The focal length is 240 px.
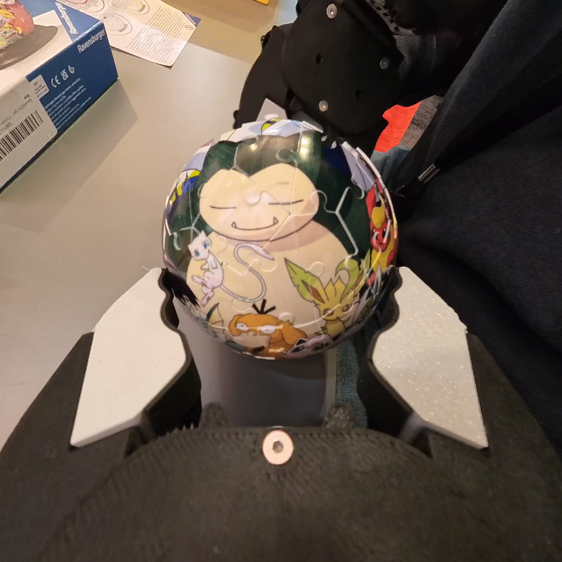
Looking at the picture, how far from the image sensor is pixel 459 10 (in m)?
0.079

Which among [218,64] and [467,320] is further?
[218,64]

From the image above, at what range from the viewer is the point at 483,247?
0.515ft

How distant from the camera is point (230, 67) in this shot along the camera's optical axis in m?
0.332

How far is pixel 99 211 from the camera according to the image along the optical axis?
0.200m

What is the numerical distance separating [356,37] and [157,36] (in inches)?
13.09

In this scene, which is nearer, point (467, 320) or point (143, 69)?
point (467, 320)

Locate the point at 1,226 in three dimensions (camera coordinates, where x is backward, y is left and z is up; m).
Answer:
(-0.176, 0.206, 0.040)

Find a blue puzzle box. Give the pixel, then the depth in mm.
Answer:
[50, 85], 197 mm

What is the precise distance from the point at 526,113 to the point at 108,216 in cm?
30.0

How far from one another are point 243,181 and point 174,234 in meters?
0.036

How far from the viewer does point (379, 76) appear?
14.6 cm

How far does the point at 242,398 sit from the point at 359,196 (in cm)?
15.0

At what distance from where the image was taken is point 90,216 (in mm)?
196

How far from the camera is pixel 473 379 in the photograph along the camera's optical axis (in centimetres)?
6.6

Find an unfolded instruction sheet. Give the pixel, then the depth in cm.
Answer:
(156, 29), 32.4 cm

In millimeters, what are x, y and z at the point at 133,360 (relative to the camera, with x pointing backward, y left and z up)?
(-71, 44, -23)

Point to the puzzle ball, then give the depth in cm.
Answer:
[278, 238], 8.4 cm

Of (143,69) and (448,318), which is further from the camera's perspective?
(143,69)

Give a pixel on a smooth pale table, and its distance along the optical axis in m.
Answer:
[94,241], 0.189 m

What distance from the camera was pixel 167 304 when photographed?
9.4 cm
